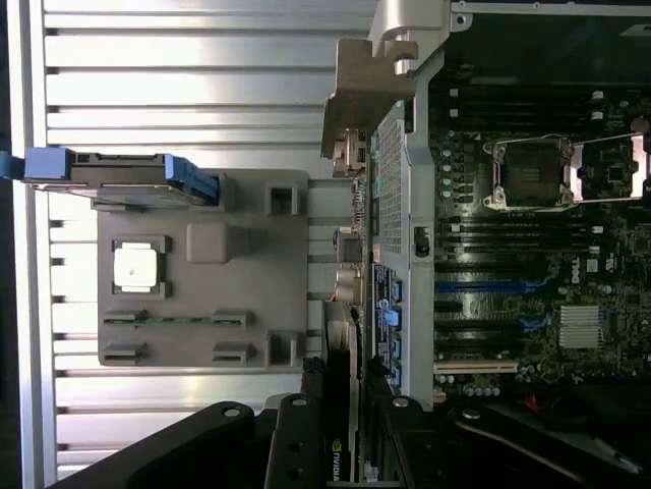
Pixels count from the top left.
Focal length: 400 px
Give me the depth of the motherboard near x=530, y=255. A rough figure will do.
The camera is separated from the motherboard near x=530, y=255 by 41 centimeters.
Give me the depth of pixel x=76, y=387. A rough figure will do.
The camera is separated from pixel x=76, y=387 by 43 centimeters.
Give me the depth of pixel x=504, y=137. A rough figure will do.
The camera is separated from pixel x=504, y=137 by 41 centimeters.
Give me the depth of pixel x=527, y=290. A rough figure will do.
The camera is separated from pixel x=527, y=290 by 40 centimeters.
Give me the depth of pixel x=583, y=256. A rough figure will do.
The camera is separated from pixel x=583, y=256 by 42 centimeters.
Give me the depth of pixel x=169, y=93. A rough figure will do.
The camera is separated from pixel x=169, y=93 by 42 centimeters.
